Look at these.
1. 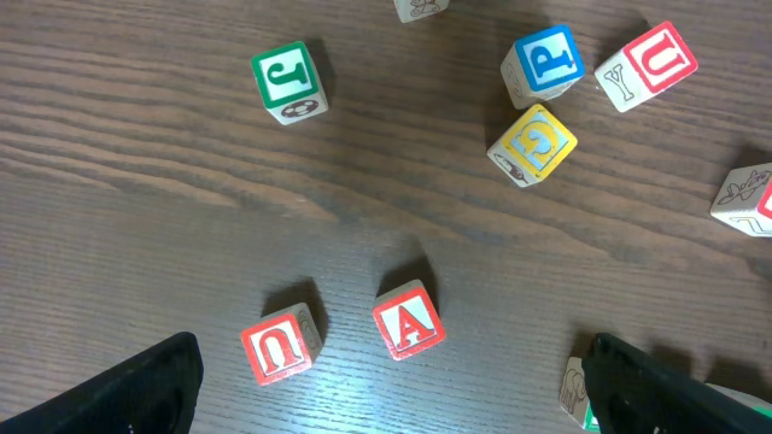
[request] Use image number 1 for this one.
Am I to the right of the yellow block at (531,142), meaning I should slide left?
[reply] no
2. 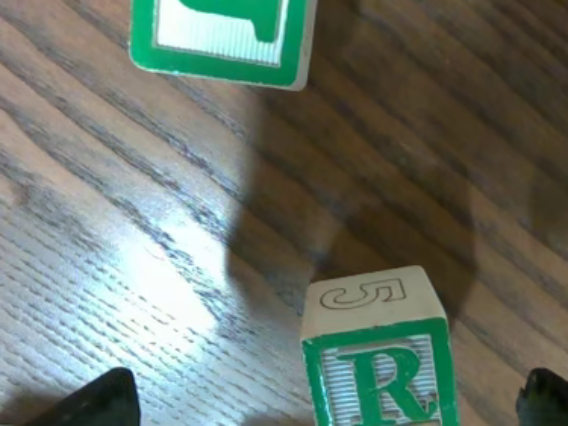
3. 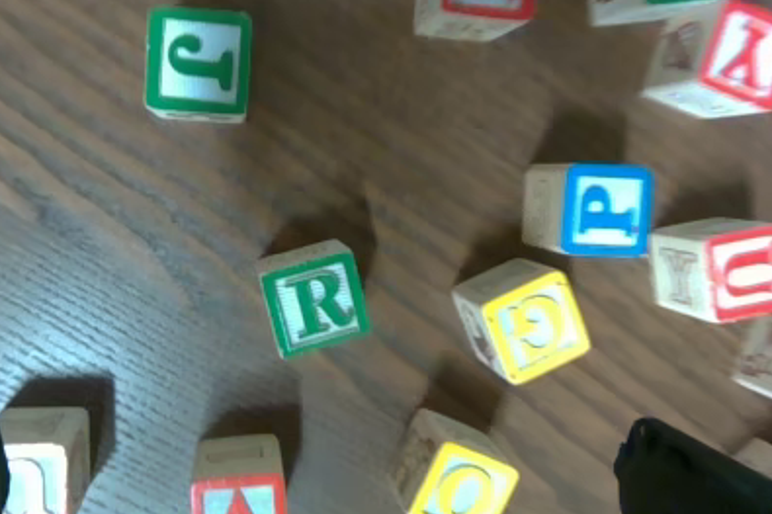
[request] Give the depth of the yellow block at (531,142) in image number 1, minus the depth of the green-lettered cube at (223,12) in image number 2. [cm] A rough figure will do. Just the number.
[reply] 12
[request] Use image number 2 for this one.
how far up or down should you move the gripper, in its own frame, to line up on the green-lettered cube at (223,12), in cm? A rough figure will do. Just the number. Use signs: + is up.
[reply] +7
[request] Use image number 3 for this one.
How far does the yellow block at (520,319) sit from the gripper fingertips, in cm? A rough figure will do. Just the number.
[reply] 13
